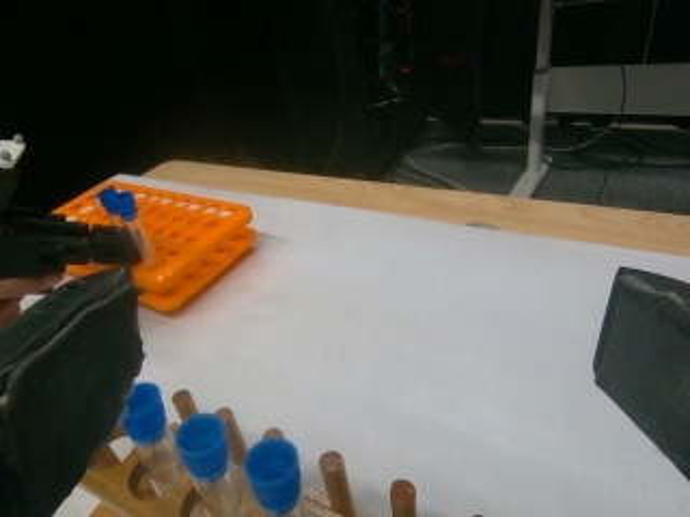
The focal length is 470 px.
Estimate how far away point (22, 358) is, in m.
0.06
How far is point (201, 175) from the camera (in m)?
0.71
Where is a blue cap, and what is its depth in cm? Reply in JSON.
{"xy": [272, 464], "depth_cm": 13.8}
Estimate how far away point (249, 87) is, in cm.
161.6
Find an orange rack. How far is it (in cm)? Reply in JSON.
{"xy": [203, 235], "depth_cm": 42.1}
